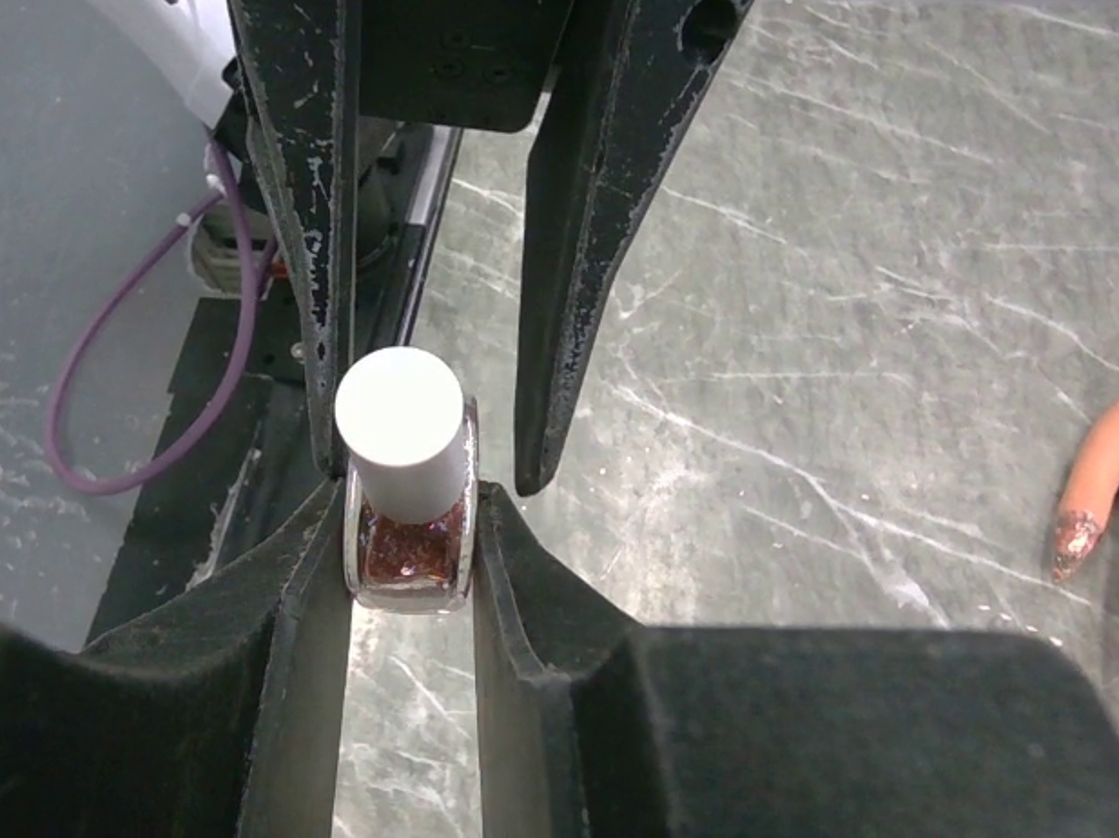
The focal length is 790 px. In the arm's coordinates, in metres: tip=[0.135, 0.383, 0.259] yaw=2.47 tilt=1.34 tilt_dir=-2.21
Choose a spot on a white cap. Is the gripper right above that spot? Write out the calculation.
White cap: pixel (401, 392)
Spot straight below the gripper: (415, 497)
Offset right in the image ≈ 0.009 m
Offset up in the image ≈ -0.006 m, ignoring height (the point only appears above the landing spot because of the viewpoint)
Image right, in the arm's axes = (cos(yaw), sin(yaw)) = (cos(2.47), sin(2.47)) = (-0.783, 0.622)
Image up, in the arm's axes = (-sin(yaw), cos(yaw)) = (-0.622, -0.783)
Move = offset right × image right + offset up × image up = 0.009 × (-0.783, 0.622) + (-0.006) × (-0.622, -0.783) = (-0.003, 0.010) m
Target = tip + move = (0.135, 0.383) + (-0.003, 0.010) = (0.132, 0.393) m
Distance to move = √((-0.003)² + 0.010²) = 0.010 m
Lined up (within 0.02 m)? 0.010 < 0.02, so yes
